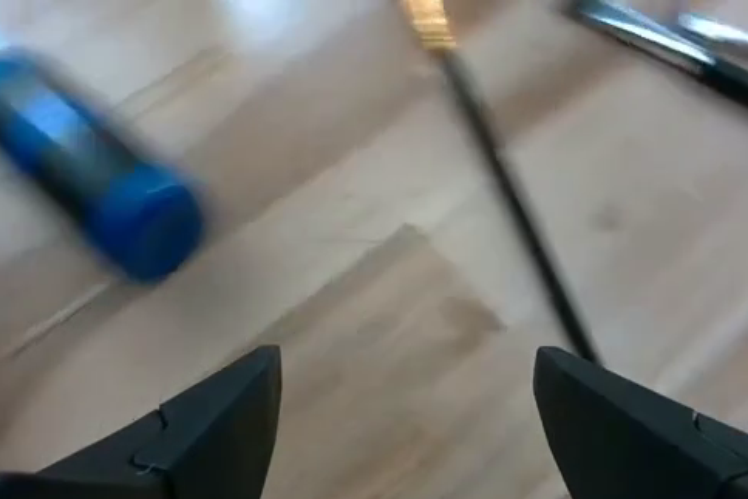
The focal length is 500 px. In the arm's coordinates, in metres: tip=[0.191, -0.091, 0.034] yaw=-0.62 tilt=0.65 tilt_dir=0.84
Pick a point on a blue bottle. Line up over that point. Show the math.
Blue bottle: pixel (79, 162)
Spot straight below the gripper: (384, 385)
Error right in the image ≈ -0.087 m
Error up in the image ≈ 0.058 m
Image right, in the arm's axes = (cos(yaw), sin(yaw)) = (cos(-0.62), sin(-0.62)) = (0.814, -0.581)
Image up, in the arm's axes = (-sin(yaw), cos(yaw)) = (0.581, 0.814)
Move = error right · image right + error up · image up = -0.087 · (0.814, -0.581) + 0.058 · (0.581, 0.814) = (-0.037, 0.098) m
Target = tip + move = (0.191, -0.091) + (-0.037, 0.098) = (0.154, 0.007) m
Length of the move = √((-0.037)² + 0.098²) = 0.105 m
Lined up already (within 0.02 m)? 0.105 ≥ 0.02, so no
